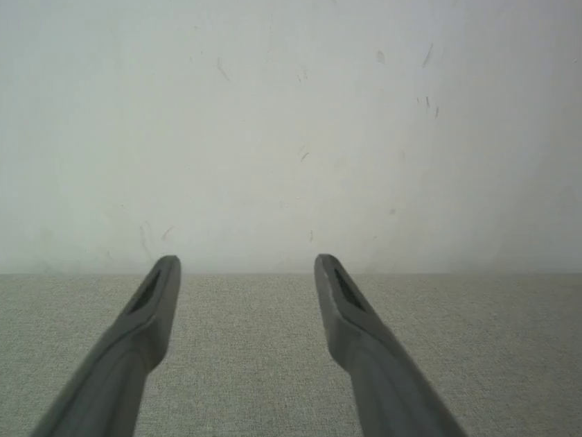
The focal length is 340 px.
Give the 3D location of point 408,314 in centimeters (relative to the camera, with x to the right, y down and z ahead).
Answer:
(12.1, 10.0, 37.0)

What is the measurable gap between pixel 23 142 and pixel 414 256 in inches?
24.53

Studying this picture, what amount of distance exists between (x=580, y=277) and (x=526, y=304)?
0.154 meters

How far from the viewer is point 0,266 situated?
0.506 meters

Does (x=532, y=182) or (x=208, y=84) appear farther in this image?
(x=532, y=182)

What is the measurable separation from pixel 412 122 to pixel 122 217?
448mm

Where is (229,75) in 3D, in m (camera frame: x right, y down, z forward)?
(-0.080, -0.187, 0.439)

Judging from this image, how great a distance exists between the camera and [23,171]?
0.451 meters

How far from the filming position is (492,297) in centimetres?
41.4

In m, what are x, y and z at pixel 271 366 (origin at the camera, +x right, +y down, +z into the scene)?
(-0.016, 0.123, 0.284)

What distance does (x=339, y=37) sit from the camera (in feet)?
1.448

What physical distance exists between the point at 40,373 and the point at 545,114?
69.3 cm

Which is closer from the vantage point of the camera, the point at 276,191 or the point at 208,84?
the point at 208,84

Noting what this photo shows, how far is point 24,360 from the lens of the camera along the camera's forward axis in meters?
0.261

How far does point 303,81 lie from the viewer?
1.496 ft

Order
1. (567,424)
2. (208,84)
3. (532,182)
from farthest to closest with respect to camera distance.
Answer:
(532,182) → (208,84) → (567,424)

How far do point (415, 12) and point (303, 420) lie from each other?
476 millimetres

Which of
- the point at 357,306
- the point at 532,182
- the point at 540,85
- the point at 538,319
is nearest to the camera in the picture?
the point at 357,306

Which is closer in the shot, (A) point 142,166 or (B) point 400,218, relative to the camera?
(A) point 142,166

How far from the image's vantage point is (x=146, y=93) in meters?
0.433

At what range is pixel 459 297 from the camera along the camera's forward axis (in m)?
0.410

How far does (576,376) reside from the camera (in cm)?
30.6

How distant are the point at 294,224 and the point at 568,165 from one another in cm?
44.6
